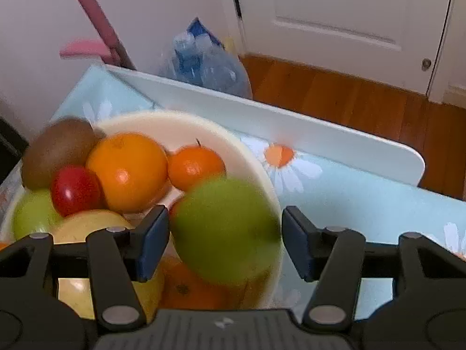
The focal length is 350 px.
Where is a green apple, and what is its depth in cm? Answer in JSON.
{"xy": [226, 228], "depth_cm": 12.9}
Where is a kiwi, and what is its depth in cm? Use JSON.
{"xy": [64, 143], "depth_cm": 21.8}
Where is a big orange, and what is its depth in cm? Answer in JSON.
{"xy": [129, 164], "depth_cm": 21.8}
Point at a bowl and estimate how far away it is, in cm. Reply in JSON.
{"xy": [176, 130], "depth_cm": 25.3}
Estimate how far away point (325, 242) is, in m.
0.097
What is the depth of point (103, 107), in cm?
28.5
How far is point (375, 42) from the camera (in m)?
1.118
